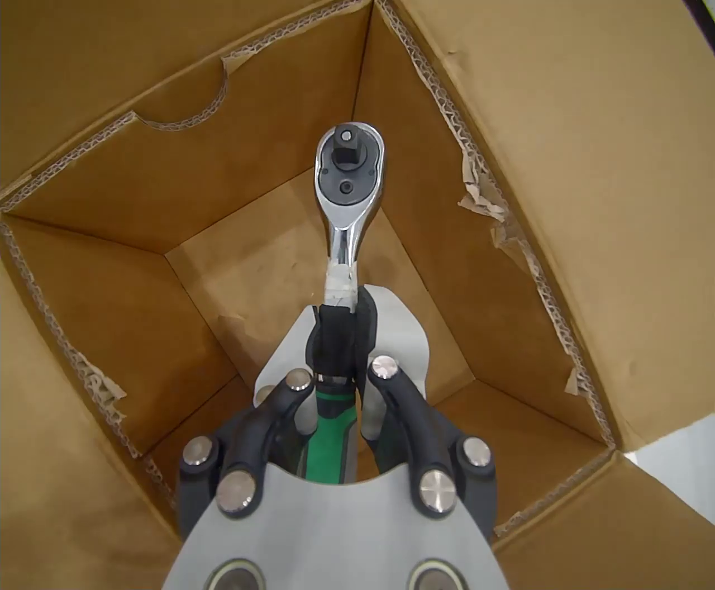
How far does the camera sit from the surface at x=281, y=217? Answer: Roughly 27.7 centimetres
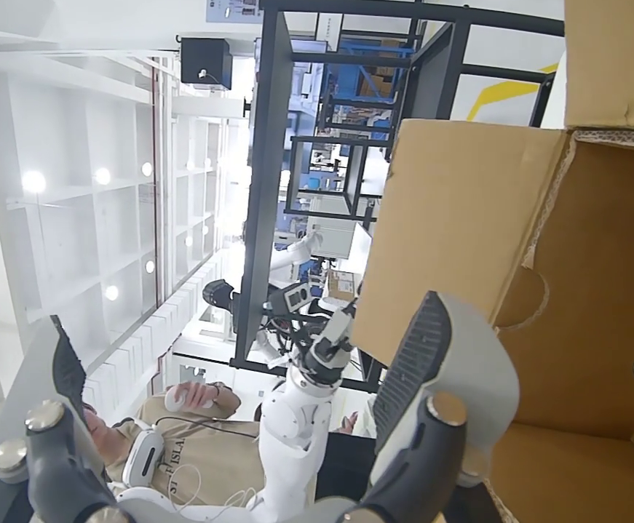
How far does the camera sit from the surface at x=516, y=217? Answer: Roughly 26.6 centimetres
